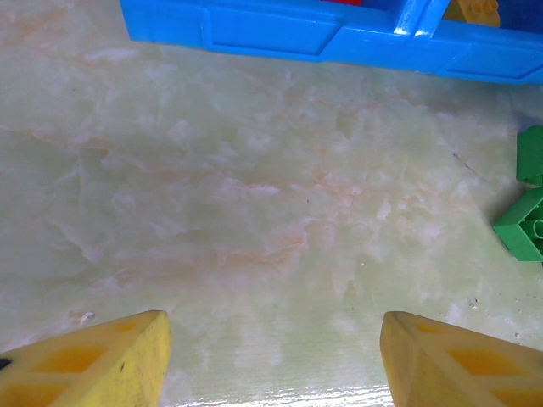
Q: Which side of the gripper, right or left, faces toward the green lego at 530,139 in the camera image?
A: right
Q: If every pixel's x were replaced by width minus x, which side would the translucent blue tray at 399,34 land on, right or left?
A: left
